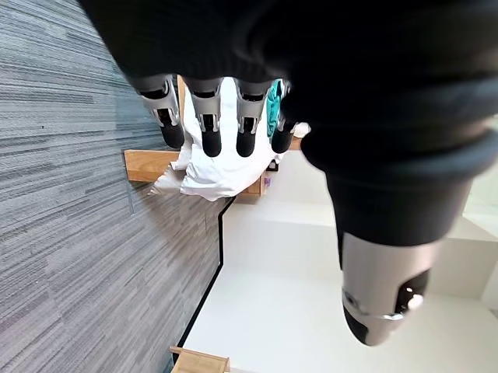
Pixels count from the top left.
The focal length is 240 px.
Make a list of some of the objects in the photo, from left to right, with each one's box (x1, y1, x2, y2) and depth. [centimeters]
- white cloth: [149, 166, 186, 194], 91.9 cm
- white cloth: [151, 78, 276, 201], 84.8 cm

